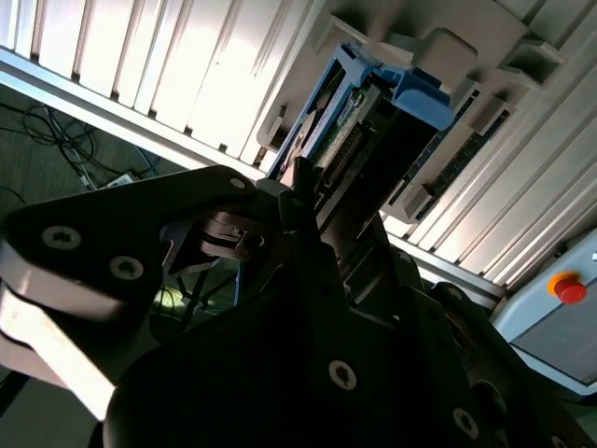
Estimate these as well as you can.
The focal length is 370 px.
Between the spot at pixel (220, 95) and the spot at pixel (21, 161), the one that lies farther from the camera is the spot at pixel (21, 161).
The camera is separated from the spot at pixel (161, 189) by four inches.
From the spot at pixel (280, 60) to the spot at pixel (161, 189) it is twelve inches.
The distance from the camera to the spot at pixel (382, 341) comes out to three inches.
